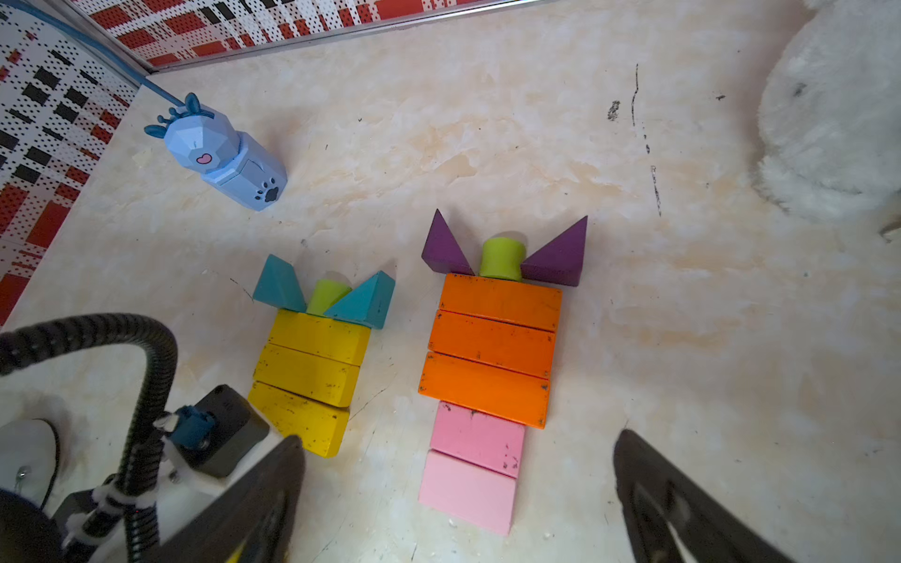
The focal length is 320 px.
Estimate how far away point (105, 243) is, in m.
0.41
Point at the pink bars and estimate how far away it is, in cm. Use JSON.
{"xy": [474, 468], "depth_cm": 20.1}
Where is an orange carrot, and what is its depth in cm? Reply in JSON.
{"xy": [492, 347], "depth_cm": 22.4}
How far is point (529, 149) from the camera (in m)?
0.29
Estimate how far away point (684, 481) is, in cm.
7.6
